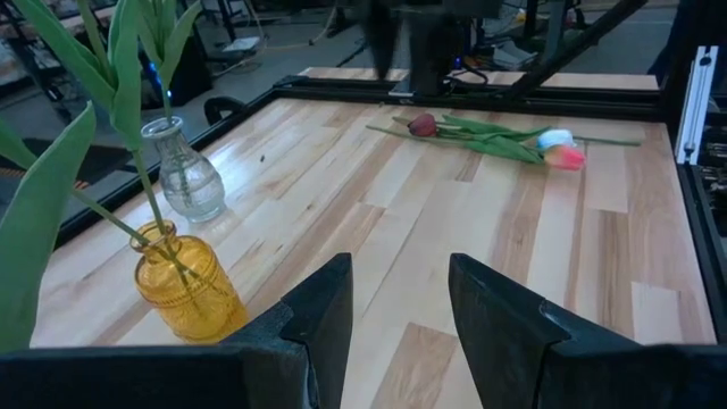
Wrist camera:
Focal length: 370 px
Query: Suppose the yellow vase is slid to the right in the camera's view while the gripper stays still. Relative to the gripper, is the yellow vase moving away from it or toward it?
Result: toward it
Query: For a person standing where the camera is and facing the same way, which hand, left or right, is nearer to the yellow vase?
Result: left
